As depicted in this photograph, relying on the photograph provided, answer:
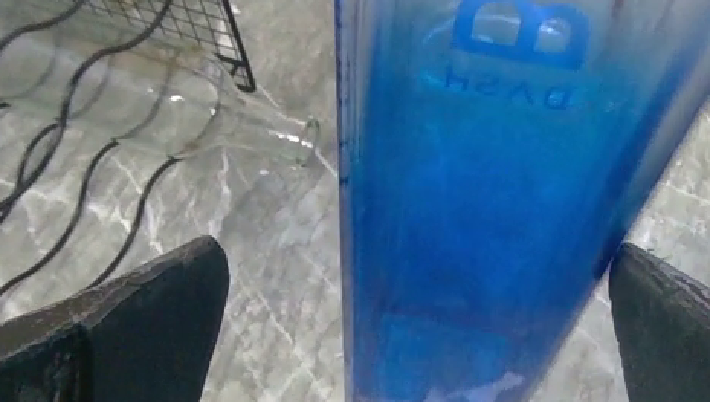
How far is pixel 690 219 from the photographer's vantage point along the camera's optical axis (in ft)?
1.231

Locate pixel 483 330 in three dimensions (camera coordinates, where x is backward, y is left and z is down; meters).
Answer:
(-0.152, -0.030, 0.030)

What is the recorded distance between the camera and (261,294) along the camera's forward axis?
1.218 ft

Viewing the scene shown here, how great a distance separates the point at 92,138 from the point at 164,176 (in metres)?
0.056

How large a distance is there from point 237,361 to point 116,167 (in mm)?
146

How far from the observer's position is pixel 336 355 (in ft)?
1.153

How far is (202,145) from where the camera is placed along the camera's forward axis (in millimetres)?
421

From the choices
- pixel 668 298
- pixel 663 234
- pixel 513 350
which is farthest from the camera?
pixel 663 234

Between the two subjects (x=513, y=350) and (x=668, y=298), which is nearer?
(x=668, y=298)

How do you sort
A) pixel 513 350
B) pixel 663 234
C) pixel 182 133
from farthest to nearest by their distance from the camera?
pixel 182 133 → pixel 663 234 → pixel 513 350

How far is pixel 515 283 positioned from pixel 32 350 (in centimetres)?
8.9

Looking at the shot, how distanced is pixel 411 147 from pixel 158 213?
12.24 inches

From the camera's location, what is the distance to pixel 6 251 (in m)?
0.394

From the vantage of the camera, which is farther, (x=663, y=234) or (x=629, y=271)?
(x=663, y=234)

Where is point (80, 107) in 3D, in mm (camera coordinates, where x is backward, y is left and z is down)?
(-435, 170, -59)

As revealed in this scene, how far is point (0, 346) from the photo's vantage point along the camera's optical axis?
3.63 inches

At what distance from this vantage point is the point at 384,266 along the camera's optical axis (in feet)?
0.465

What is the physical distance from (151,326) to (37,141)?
35.5 centimetres

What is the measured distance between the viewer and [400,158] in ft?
0.388

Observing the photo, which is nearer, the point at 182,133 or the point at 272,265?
the point at 272,265

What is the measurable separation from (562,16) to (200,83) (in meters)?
0.354

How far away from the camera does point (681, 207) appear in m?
0.379

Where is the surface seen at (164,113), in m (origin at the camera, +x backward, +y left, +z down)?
(-0.426, 0.117, -0.054)
